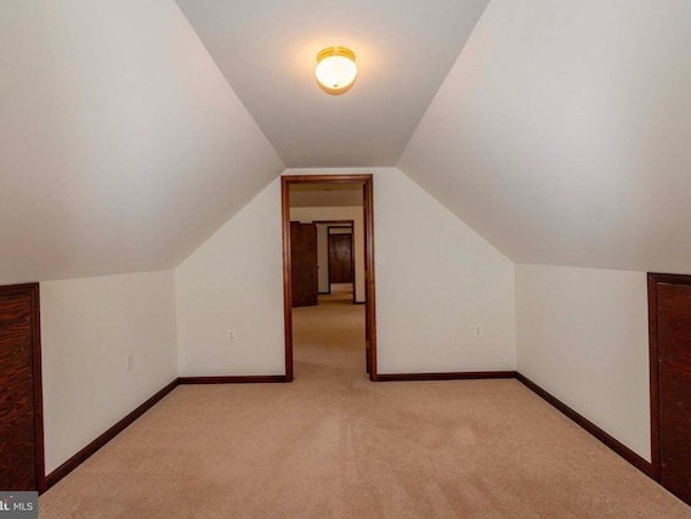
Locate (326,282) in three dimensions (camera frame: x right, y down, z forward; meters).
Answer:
(-0.53, 0.62, 10.21)

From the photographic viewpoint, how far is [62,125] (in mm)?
1176

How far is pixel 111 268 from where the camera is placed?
2.37 m

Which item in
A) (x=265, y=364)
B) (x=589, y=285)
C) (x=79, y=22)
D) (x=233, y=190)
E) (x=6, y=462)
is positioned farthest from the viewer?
(x=265, y=364)

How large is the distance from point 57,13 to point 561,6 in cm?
134

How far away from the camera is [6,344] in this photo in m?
1.65

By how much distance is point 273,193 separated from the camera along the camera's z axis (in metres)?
3.48

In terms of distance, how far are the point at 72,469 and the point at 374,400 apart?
1.94 meters

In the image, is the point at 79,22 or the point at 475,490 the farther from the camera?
the point at 475,490

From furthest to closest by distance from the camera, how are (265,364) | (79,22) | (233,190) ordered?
(265,364) → (233,190) → (79,22)

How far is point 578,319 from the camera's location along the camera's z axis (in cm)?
247

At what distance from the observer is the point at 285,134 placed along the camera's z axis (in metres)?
2.50

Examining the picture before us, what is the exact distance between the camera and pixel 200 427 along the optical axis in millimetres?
2529

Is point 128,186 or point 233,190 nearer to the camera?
point 128,186

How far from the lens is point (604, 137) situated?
4.27ft

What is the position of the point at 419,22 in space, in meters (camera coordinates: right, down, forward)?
(0.27, -0.87, 1.38)

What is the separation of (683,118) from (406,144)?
185cm

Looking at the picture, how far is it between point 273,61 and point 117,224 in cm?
115

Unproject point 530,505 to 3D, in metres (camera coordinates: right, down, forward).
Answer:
(0.83, 1.10, 1.69)

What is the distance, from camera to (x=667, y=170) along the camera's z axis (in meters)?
1.23

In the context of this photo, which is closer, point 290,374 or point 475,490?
point 475,490

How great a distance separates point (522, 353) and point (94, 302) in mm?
3291

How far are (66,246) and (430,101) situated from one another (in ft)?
6.44
